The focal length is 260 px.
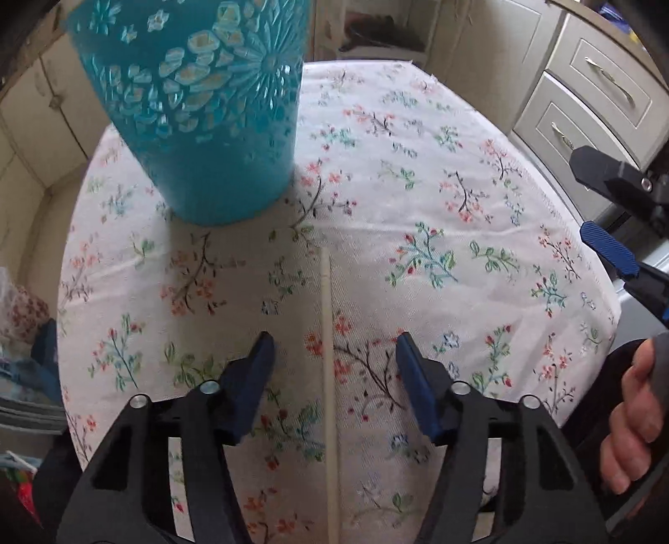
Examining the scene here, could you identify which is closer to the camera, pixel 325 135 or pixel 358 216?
pixel 358 216

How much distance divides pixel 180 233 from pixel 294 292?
0.091 meters

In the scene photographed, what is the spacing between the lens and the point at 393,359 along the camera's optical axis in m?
0.124

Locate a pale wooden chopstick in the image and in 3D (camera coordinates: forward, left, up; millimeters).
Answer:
[328, 377], at (119, 3, -52)

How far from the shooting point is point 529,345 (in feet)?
0.416

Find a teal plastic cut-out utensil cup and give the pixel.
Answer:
(200,105)

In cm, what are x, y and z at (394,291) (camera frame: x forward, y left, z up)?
(14.2, -3.4, -1.1)

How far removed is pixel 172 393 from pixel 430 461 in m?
0.140

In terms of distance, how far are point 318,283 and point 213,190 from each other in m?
0.078

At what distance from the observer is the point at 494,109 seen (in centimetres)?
53.9

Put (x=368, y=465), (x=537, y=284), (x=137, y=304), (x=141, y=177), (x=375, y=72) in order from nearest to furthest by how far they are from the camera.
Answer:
(x=368, y=465), (x=137, y=304), (x=537, y=284), (x=141, y=177), (x=375, y=72)

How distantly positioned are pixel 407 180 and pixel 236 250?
13.4 cm

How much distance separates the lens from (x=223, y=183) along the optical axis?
0.403 feet

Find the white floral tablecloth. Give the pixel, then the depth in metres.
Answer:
[439, 201], 0.176 metres

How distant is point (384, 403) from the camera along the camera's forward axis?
11.4 centimetres

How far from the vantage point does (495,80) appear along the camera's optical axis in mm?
477

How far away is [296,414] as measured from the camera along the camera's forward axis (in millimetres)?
109

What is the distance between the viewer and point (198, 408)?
0.209ft

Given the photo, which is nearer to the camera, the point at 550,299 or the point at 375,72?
the point at 550,299

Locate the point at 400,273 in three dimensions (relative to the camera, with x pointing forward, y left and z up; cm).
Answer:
(14.7, -4.0, -0.1)
